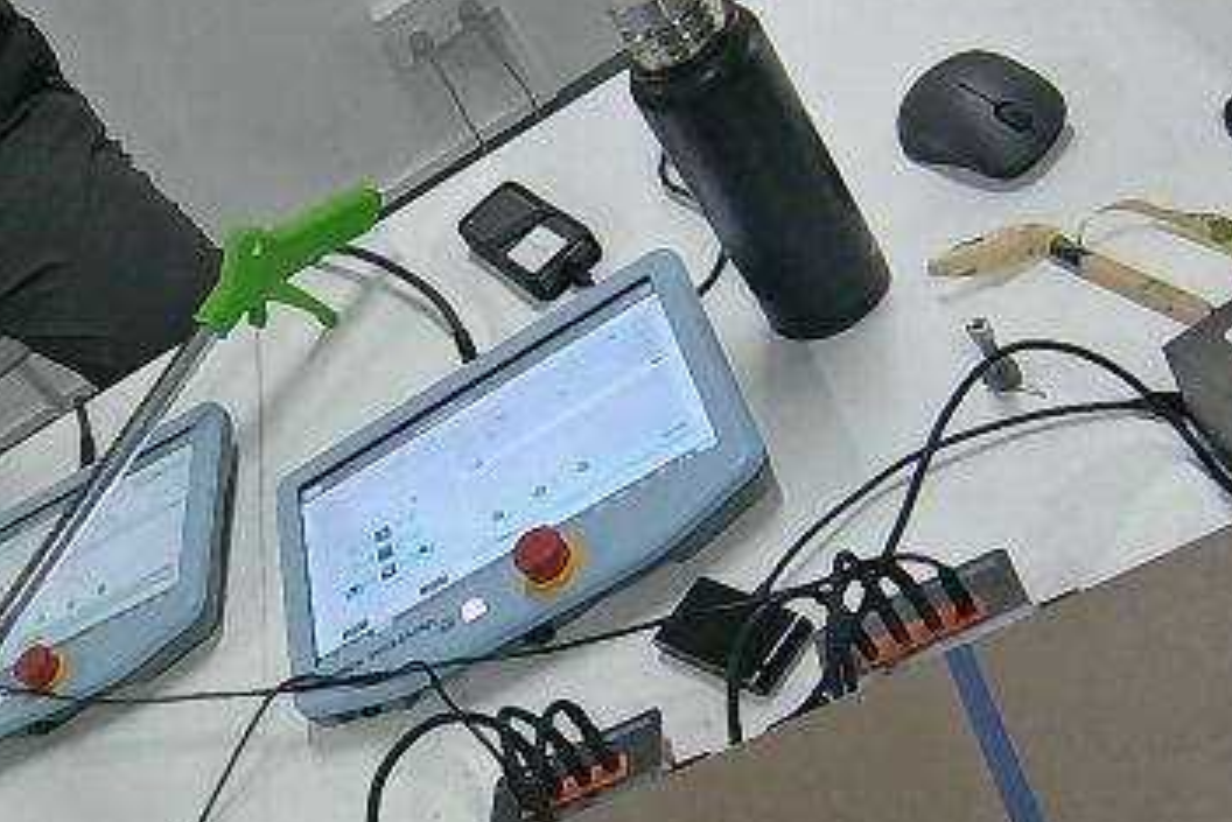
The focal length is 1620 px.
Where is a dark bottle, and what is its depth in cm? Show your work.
Pixel: (712, 85)
Endpoints: (684, 174), (803, 108)
Size in the image = √((803 − 684)² + (174 − 108)²) = 136 px
True size ≈ 6.6 cm
Depth = focal length × true size ÷ size in the image = 1620 × 6.6 ÷ 136 = 78.6 cm
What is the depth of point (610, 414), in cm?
90.7
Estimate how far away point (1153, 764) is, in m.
0.527
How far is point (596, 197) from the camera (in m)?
1.095
